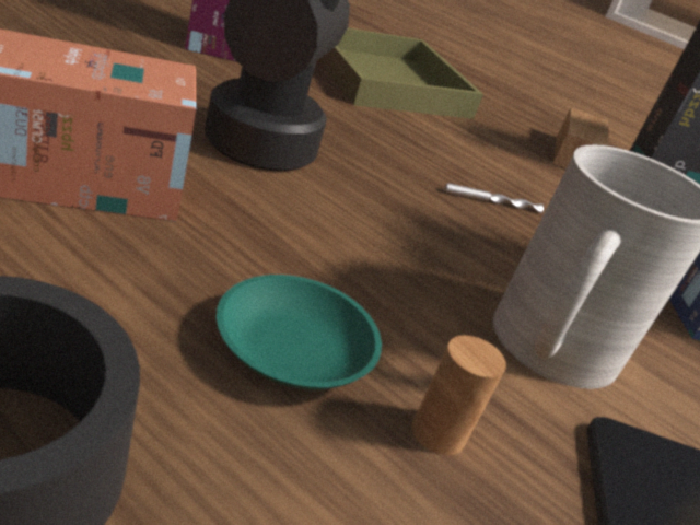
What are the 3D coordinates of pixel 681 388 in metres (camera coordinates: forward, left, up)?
(0.418, -0.185, -0.071)

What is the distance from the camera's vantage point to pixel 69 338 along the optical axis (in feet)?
0.87

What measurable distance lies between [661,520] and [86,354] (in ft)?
0.81

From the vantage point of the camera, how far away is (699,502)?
1.092 ft

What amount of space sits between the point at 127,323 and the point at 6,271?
6.5cm

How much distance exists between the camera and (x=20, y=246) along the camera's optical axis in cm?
35.8

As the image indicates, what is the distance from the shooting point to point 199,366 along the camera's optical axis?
0.33 m

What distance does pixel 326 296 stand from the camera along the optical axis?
0.37 meters

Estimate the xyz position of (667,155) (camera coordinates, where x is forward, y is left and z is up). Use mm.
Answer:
(626, -266, 89)

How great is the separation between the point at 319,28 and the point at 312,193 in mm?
106

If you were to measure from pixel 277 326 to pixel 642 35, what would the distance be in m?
1.13

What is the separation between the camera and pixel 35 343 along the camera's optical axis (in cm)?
27.2

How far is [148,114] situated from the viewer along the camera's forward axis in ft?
1.23

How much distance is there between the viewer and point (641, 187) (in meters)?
0.40

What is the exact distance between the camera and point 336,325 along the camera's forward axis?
0.37m

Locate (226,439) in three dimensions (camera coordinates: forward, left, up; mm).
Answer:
(296, 50, -72)

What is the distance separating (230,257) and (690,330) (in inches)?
11.47
